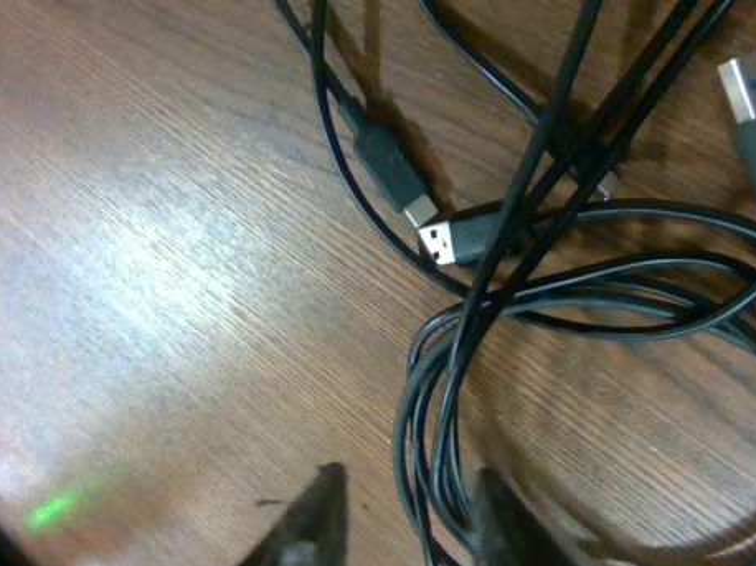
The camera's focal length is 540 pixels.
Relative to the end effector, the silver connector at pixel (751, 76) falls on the right.
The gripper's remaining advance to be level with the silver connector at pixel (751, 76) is 5.0 cm.
